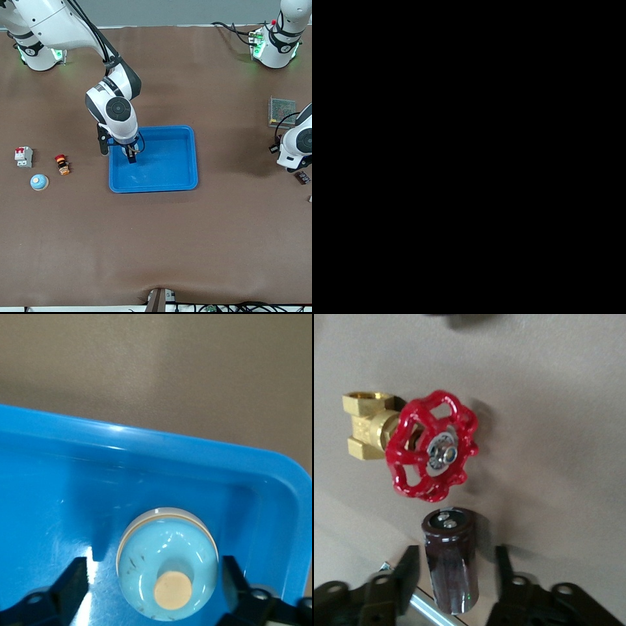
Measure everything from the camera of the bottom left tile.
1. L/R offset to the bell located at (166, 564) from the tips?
0.8cm to the right.
